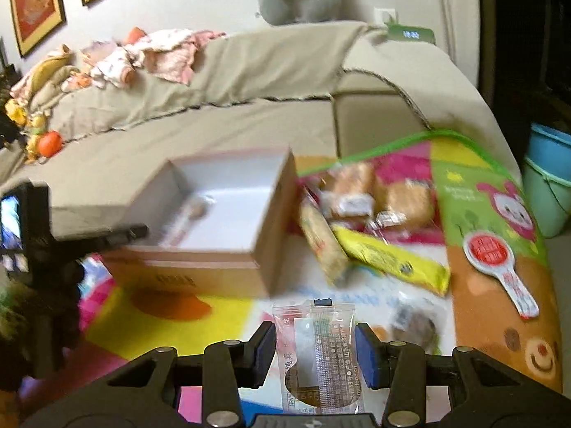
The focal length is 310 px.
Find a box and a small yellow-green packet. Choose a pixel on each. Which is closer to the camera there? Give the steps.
Box: at (227, 252), depth ≈ 25.0 cm
Small yellow-green packet: at (420, 270), depth ≈ 28.5 cm
Compare the depths: 25.0 < 28.5
Closer: box
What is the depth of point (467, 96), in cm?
37.8
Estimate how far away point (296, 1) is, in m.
0.867
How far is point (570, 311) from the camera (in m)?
0.788
